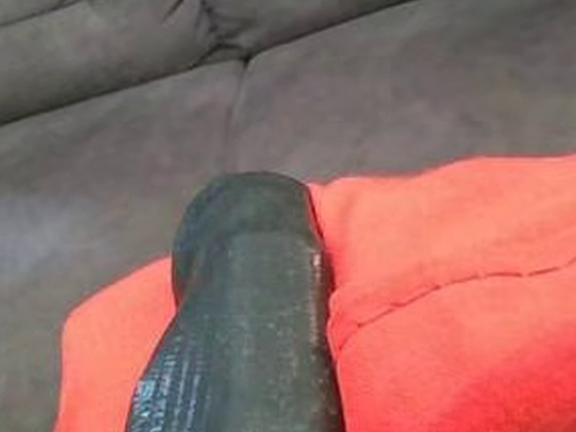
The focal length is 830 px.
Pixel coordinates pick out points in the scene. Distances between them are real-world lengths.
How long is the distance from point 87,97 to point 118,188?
0.895 ft

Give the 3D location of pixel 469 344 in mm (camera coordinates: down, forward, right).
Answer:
(9, 60, 13)

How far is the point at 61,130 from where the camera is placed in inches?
38.39

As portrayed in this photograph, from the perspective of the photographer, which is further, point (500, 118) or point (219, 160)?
point (219, 160)

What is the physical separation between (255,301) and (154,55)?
1.004 metres

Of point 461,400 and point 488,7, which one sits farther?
point 488,7

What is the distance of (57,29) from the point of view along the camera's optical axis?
3.367 ft

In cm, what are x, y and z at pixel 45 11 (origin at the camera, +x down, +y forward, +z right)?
(-26.5, 102.4, -31.3)

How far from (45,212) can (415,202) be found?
784 mm

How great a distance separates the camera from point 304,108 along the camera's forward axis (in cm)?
83.6

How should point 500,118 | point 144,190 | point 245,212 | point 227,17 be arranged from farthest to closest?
point 227,17, point 144,190, point 500,118, point 245,212

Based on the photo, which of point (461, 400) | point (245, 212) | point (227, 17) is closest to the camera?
point (461, 400)

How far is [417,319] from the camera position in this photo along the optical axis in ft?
0.208

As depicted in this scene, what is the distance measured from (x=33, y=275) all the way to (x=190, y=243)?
2.360 feet

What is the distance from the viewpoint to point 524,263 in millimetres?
65

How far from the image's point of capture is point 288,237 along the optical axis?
3.07 inches

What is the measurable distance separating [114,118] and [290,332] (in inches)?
36.67

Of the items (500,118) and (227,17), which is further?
(227,17)

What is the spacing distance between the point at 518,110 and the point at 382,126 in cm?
12.2

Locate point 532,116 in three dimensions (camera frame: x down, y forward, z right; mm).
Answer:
(-87, 701, 209)

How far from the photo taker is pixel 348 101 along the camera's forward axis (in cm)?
81.2

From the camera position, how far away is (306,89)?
86.6 centimetres

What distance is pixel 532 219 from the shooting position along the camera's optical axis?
2.77 inches
